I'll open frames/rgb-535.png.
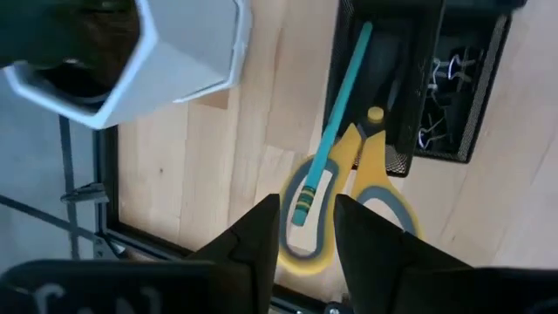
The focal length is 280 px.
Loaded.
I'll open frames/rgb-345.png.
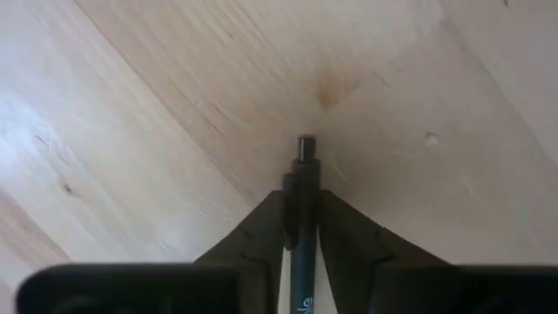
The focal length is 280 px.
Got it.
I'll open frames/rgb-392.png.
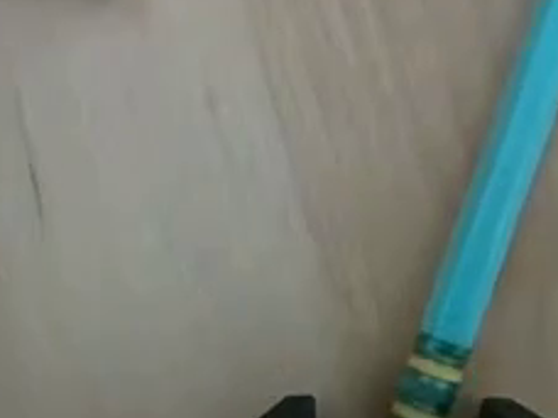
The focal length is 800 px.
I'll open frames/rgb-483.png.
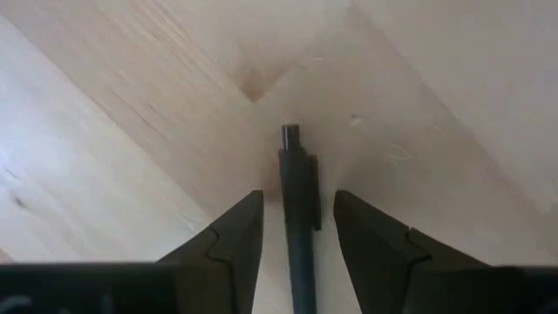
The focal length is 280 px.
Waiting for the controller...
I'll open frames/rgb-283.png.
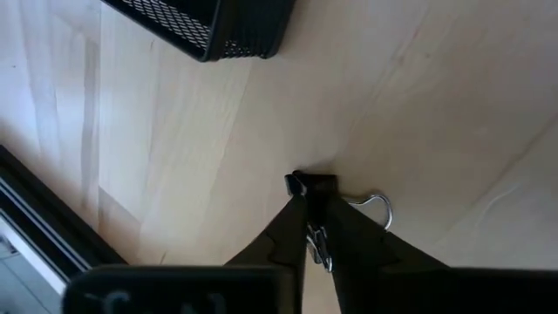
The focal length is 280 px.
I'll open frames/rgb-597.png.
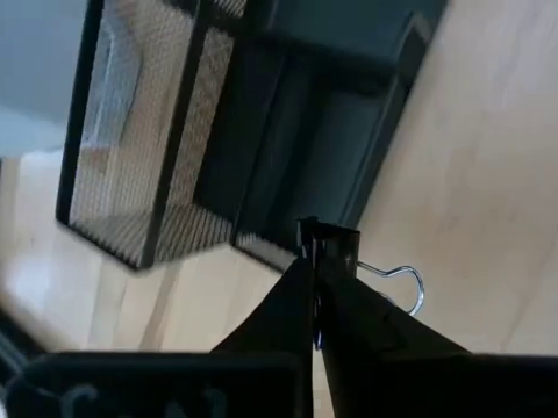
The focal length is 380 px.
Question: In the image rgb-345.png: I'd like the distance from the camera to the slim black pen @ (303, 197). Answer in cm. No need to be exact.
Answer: 10 cm

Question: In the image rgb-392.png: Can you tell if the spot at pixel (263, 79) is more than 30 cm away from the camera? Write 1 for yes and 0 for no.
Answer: 0

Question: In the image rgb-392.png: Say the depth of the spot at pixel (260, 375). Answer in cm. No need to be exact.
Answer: 11 cm

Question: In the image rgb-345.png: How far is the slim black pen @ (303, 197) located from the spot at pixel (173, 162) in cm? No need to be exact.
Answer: 5 cm

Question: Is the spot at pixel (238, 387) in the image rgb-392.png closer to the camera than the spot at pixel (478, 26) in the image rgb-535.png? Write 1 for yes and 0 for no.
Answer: 1

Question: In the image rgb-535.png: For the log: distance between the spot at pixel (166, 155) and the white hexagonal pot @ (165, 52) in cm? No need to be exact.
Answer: 18 cm

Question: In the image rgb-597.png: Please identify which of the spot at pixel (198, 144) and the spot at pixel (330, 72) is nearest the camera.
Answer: the spot at pixel (330, 72)

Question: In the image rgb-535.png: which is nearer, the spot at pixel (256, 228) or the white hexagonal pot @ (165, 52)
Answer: the spot at pixel (256, 228)

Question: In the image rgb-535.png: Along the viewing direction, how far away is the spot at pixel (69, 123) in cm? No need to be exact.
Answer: 35 cm

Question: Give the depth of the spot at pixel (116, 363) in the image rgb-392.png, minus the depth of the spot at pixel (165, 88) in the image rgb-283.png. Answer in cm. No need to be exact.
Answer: -3 cm

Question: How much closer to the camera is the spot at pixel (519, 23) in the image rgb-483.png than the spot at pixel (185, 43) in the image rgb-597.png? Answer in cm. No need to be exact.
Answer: 15 cm

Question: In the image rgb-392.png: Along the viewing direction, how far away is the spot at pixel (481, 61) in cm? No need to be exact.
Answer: 11 cm

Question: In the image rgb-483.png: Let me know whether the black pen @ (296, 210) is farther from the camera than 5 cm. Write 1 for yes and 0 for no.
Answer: 1

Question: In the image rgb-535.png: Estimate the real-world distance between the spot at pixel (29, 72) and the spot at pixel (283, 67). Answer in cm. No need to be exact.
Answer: 19 cm

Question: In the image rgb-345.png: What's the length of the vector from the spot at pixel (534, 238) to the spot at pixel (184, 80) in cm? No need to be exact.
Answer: 13 cm

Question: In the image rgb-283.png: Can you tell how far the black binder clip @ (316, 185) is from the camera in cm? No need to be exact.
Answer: 11 cm

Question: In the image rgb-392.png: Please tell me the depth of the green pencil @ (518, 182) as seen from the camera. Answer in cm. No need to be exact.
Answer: 10 cm

